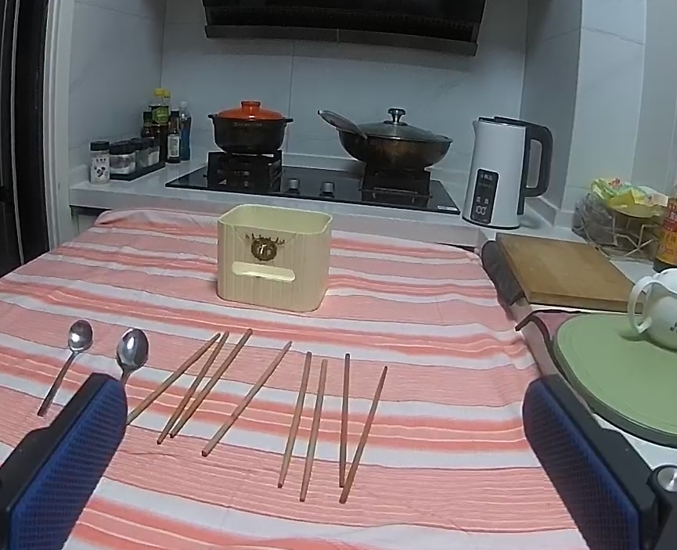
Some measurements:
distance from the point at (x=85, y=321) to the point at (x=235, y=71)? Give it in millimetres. ~1222 millimetres.
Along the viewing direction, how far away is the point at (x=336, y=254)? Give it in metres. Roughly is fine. ~0.97 metres.
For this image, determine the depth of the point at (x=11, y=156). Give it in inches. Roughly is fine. ~40 inches.
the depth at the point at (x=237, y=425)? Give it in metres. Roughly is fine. ~0.47 metres.
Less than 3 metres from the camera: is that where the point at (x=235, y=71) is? Yes.
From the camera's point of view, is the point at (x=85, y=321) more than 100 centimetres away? No.
